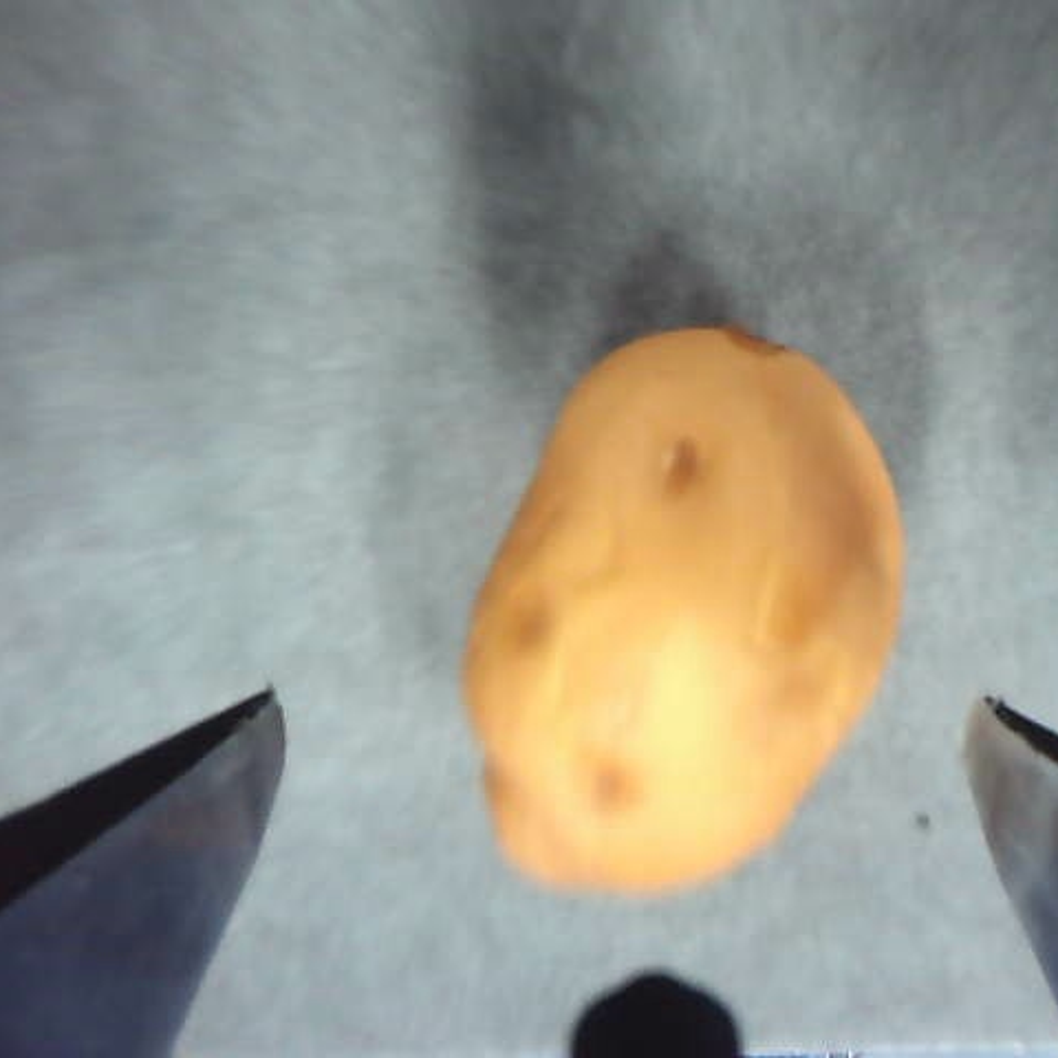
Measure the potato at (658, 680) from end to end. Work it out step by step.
Actual size: about 9.2 cm
Opposite edges: (566, 886), (804, 358)
Size in the image = sqrt((804 - 566)^2 + (886 - 358)^2) = 579 px
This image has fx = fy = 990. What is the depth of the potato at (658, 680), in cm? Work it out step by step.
Depth = focal length * actual size / size in the image = 990 * 9.2 / 579 = 15.7 cm
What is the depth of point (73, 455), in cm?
20.9
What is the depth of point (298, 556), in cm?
21.0
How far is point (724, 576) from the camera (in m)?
0.142
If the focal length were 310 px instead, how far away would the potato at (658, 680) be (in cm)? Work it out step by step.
Depth = focal length * actual size / size in the image = 310 * 9.2 / 579 = 4.9 cm
